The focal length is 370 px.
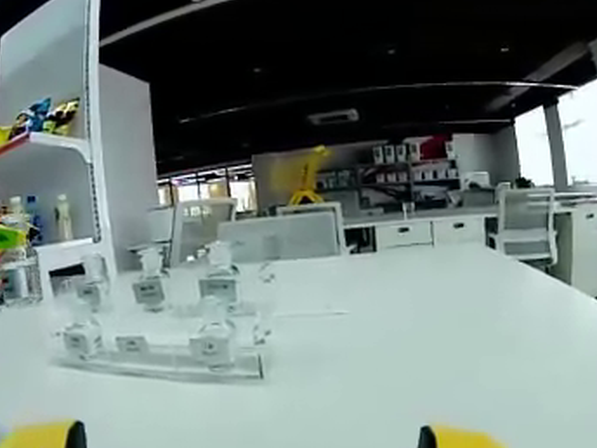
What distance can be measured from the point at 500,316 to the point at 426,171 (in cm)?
584.6

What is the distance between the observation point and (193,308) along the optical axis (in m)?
0.45

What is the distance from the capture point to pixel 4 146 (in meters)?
0.92

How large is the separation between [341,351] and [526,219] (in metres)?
2.37

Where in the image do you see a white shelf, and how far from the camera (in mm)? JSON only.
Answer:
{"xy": [51, 54], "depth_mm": 1209}

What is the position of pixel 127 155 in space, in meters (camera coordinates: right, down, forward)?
(-1.685, -0.717, 3.342)

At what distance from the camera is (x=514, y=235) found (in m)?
2.24

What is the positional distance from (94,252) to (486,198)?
4286mm

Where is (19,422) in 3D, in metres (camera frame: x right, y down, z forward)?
(-0.300, 0.216, 0.270)

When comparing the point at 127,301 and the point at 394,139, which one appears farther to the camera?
the point at 394,139

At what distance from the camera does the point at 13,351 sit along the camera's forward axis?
0.48m

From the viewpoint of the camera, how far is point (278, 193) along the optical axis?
5679mm

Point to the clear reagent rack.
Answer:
[158,351]

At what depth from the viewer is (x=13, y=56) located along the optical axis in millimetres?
1274

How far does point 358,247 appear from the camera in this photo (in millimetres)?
2662

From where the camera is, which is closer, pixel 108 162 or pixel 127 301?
pixel 127 301

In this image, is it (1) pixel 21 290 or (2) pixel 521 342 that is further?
(2) pixel 521 342

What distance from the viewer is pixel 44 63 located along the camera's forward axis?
122.2 cm

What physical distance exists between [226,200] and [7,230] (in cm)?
162.4
